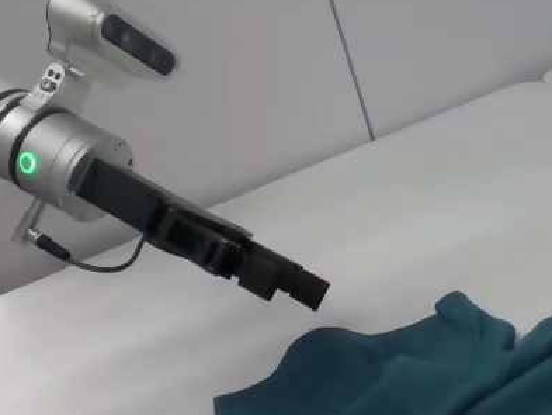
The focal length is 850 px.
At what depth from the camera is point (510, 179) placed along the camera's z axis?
67.7cm

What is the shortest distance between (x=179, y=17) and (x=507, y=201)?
13.89 inches

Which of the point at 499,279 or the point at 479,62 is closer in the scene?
the point at 499,279

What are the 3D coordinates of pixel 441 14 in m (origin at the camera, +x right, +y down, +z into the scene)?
(0.169, -0.196, 0.855)

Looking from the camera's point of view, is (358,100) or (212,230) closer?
(212,230)

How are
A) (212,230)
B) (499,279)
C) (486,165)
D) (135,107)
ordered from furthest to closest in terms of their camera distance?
(135,107)
(486,165)
(499,279)
(212,230)

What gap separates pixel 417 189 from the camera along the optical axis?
2.372ft

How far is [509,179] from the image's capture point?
0.678 meters

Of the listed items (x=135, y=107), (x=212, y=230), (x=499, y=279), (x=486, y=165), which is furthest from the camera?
(x=135, y=107)

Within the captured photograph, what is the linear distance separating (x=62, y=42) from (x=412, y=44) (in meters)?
0.437

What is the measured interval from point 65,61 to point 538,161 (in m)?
0.384

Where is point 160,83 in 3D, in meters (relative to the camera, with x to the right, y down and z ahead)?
(-0.109, -0.118, 0.811)

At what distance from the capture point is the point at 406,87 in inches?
34.36

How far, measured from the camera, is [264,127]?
0.852m

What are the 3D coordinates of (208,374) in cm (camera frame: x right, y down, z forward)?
(-4.4, 10.9, 56.2)

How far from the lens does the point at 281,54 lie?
830 mm

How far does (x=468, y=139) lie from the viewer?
786 millimetres

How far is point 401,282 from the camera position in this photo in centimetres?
58.4

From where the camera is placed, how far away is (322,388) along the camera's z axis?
504mm

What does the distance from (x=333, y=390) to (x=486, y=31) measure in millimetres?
508

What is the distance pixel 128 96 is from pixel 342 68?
0.212 m

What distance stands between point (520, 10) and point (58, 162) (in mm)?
577

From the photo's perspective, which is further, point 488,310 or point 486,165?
point 486,165
